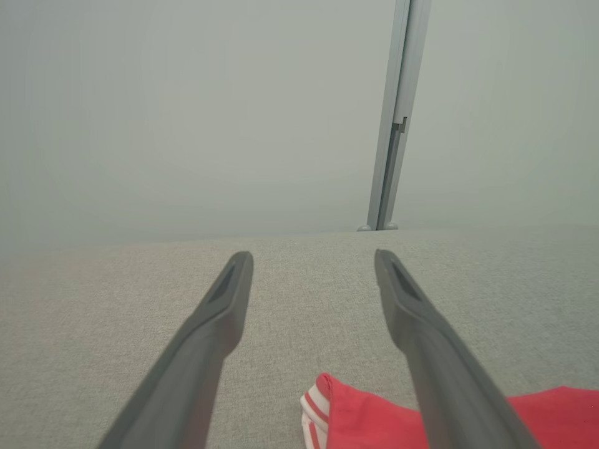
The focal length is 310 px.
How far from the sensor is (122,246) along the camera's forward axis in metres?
0.41

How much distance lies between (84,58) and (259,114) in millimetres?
314

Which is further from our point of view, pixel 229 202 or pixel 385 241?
pixel 229 202

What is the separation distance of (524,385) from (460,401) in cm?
21.5

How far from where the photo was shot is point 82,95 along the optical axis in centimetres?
57.9

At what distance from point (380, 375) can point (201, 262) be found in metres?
0.24

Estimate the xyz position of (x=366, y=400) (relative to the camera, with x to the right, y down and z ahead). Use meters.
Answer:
(0.040, 0.106, 0.174)

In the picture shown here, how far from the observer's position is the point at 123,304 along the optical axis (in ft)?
0.95

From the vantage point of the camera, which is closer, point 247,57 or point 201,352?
point 201,352

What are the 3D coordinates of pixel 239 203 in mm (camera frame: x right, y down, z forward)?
(-134, -46, 704)

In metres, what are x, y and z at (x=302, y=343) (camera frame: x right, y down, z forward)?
(0.003, 0.096, 0.241)

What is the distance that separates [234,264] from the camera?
0.09m

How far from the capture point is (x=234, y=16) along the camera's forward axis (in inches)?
21.86

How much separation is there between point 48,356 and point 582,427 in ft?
1.25

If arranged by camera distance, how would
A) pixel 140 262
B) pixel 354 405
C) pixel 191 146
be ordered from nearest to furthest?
pixel 354 405 < pixel 140 262 < pixel 191 146

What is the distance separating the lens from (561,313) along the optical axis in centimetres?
26.8

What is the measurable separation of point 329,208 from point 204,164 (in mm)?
296

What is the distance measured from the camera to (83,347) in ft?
0.80

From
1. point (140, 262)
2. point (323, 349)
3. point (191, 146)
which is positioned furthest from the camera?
point (191, 146)

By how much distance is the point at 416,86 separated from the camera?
2.128 ft

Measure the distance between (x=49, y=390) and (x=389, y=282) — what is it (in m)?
0.25

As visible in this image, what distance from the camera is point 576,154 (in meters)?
0.75

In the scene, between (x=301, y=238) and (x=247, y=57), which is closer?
(x=301, y=238)
